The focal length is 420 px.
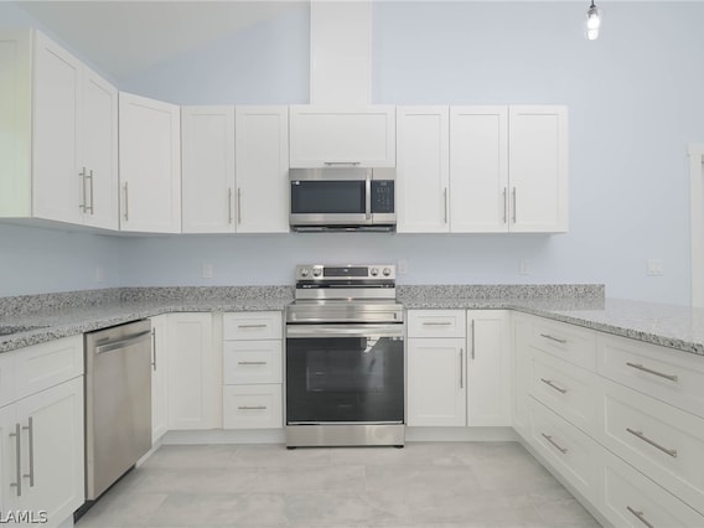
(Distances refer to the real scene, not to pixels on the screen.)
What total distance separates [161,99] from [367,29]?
5.75ft

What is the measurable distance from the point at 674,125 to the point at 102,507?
15.4 ft

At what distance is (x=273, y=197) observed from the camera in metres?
3.11

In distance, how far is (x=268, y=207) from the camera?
10.2 feet

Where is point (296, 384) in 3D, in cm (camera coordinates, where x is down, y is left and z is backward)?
(81, 37, -281)

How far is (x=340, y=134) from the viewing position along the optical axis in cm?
309

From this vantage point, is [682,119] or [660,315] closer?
[660,315]

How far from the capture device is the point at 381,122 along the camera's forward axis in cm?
308

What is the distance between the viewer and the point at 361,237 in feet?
11.1

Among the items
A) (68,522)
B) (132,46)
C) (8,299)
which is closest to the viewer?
(68,522)

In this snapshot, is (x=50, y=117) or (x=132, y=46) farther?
(x=132, y=46)

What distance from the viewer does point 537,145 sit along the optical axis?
121 inches

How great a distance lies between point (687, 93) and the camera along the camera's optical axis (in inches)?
133

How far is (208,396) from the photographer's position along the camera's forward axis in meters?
2.85

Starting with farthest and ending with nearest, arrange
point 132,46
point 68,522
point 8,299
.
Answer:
1. point 132,46
2. point 8,299
3. point 68,522

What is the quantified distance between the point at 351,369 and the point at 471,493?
1008 millimetres

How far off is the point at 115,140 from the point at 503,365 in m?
3.00

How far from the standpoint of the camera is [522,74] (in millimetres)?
3394

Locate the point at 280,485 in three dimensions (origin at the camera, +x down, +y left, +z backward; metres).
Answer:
(1.22, 0.39, -2.31)

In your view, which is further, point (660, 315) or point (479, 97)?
point (479, 97)

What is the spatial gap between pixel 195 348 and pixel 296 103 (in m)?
2.06

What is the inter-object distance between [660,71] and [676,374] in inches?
123

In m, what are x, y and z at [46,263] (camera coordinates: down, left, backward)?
(0.00, 1.89, -2.62)
